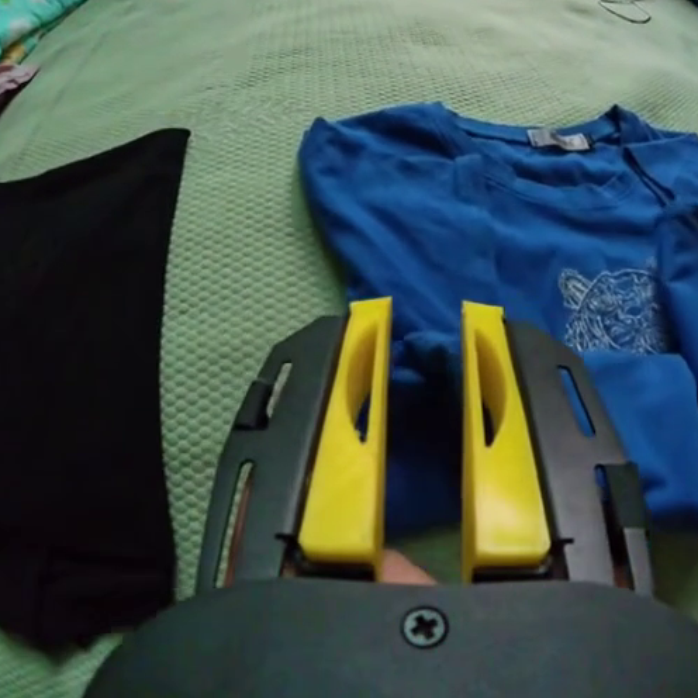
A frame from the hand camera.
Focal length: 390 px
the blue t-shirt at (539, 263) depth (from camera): 26.9 cm
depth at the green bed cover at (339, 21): 42.5 cm
